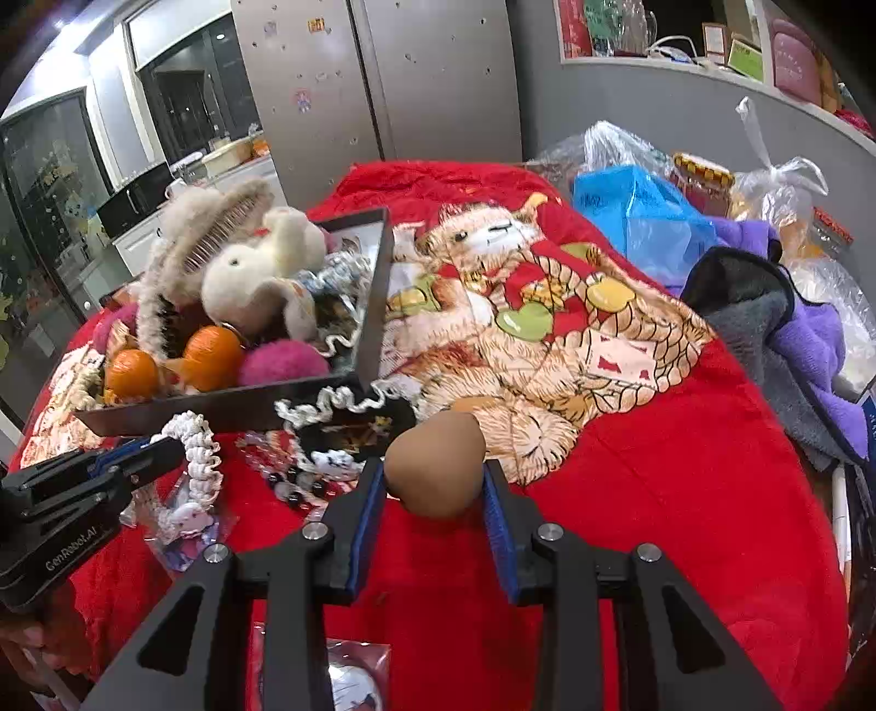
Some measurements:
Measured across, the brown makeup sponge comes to three centimetres.
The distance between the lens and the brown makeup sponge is eleven centimetres.
